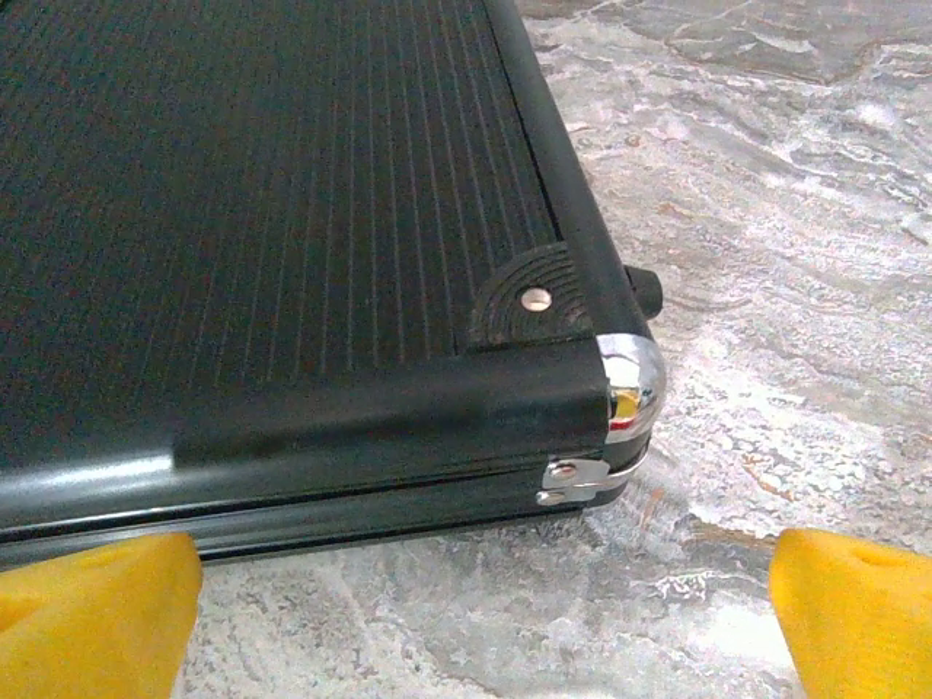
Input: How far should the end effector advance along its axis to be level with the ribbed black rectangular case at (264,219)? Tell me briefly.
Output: 2.6 inches forward.
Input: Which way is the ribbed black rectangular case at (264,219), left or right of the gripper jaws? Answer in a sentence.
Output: I'm going with left.
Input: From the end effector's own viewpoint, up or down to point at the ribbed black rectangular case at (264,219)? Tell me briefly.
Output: Direction: up.
